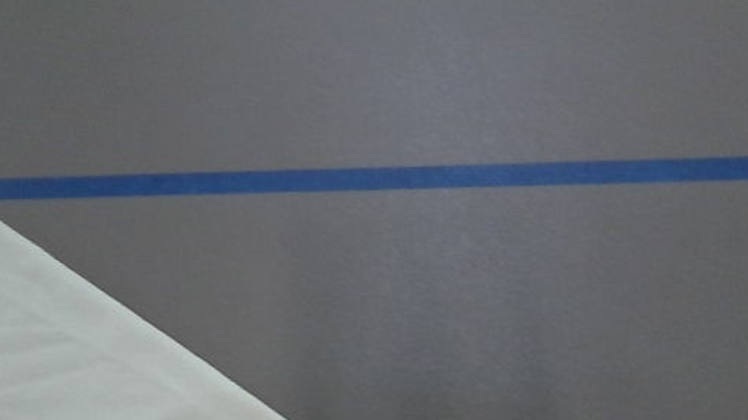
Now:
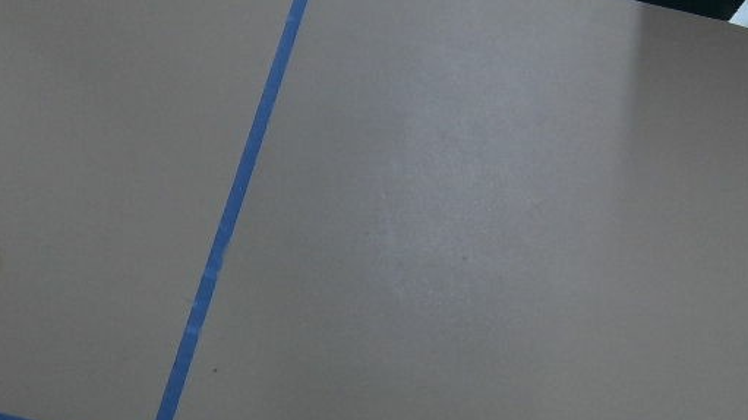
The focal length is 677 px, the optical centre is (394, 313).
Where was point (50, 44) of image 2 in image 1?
out of view
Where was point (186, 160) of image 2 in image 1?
out of view
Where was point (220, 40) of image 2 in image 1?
out of view
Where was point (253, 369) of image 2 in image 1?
[17, 73]
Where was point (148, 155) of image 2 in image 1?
out of view
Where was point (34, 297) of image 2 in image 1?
out of view
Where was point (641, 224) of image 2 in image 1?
out of view
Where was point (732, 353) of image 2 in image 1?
out of view
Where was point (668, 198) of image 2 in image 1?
out of view
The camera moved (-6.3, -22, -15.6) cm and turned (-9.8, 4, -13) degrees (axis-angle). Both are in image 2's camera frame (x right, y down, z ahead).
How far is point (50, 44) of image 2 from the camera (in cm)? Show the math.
In image 1: out of view, so can't triangulate
Depth by eye ≈ 46.5 cm
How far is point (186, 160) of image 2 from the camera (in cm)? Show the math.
In image 1: out of view, so can't triangulate
Depth by eye ≈ 44.8 cm
